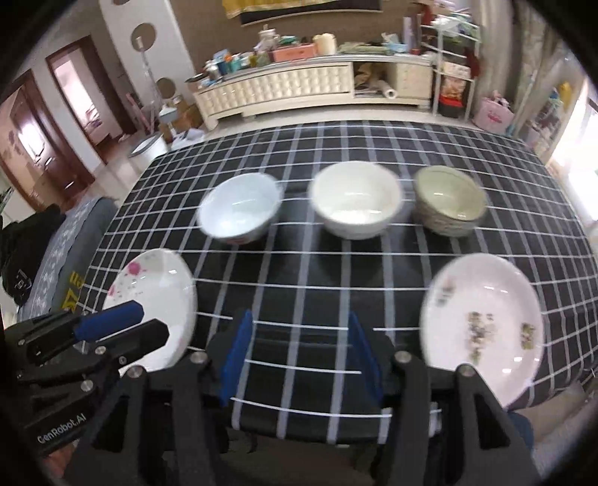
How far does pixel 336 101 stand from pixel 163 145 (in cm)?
131.9

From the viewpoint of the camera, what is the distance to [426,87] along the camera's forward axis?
1117 mm

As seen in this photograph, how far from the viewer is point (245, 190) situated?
313mm

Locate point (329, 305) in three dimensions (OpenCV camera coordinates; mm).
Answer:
(32, 57, 247)

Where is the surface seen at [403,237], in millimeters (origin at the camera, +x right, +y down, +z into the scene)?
(134, -21, 274)

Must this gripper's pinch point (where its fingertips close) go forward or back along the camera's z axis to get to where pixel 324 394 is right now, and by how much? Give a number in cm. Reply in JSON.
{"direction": "forward", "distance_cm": 6.7}

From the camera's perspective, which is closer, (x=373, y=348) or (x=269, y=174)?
(x=373, y=348)

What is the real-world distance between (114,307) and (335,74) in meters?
1.645

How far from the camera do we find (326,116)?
1.326 m

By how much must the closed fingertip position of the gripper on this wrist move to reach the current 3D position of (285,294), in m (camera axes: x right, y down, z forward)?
(-0.018, 0.010, 0.134)

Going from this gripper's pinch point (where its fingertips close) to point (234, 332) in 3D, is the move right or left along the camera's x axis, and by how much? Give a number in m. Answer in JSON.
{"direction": "left", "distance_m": 0.030}

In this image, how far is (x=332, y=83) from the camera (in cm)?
121.9

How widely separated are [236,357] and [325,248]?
21.6cm

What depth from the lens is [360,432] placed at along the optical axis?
0.546 ft

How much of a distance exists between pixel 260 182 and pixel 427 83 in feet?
5.446

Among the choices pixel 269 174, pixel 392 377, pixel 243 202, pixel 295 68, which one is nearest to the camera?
pixel 392 377

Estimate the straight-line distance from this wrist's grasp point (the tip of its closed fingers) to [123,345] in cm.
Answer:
10.5

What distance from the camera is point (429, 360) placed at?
0.165m

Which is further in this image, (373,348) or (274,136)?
(274,136)

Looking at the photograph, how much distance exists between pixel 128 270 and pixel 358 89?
5.703ft

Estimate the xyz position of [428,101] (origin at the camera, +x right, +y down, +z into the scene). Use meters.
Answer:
(0.947, -1.129, 1.209)

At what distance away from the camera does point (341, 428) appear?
0.172 meters

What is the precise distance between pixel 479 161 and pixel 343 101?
1.327 metres

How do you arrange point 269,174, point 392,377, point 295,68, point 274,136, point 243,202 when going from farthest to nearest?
point 295,68 > point 274,136 > point 269,174 > point 243,202 > point 392,377

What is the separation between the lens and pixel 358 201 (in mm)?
303

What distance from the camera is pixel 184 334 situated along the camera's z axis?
8.41 inches

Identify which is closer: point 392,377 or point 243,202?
point 392,377
